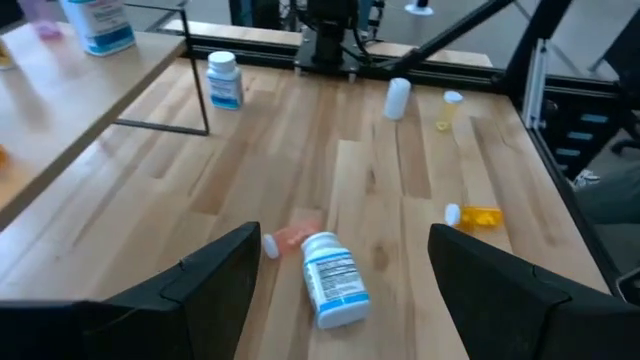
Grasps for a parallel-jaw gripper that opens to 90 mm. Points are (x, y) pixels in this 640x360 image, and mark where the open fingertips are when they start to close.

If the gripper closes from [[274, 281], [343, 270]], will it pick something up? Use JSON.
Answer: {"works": false, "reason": "finger_hits_object"}

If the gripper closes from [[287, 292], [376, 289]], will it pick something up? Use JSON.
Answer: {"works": true}

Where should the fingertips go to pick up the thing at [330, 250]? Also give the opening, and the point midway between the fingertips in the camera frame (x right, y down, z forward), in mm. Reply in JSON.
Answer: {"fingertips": [[295, 291], [362, 274]], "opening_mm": 71, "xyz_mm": [8, 101, 325]}

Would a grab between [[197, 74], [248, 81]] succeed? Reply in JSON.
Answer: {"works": true}

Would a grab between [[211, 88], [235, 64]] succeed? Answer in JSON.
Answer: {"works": true}

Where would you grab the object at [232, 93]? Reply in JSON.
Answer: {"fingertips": [[200, 73], [250, 78]]}

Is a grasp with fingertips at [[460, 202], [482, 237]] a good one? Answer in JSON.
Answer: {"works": true}

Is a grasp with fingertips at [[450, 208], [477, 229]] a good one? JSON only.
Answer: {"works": false, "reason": "slips"}

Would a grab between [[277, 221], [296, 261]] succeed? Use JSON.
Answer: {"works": false, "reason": "slips"}

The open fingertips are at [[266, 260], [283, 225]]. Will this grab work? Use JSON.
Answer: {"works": true}

